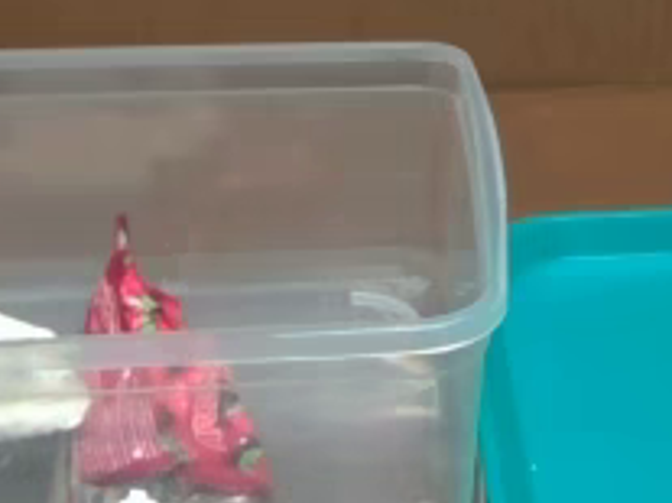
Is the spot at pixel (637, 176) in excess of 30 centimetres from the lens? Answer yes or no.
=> yes
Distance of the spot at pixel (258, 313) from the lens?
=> 42.3 centimetres
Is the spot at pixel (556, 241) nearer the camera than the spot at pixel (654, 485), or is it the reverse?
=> the spot at pixel (654, 485)
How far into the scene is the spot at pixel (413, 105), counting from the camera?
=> 38.5 centimetres
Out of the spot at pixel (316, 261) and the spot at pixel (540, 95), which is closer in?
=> the spot at pixel (316, 261)
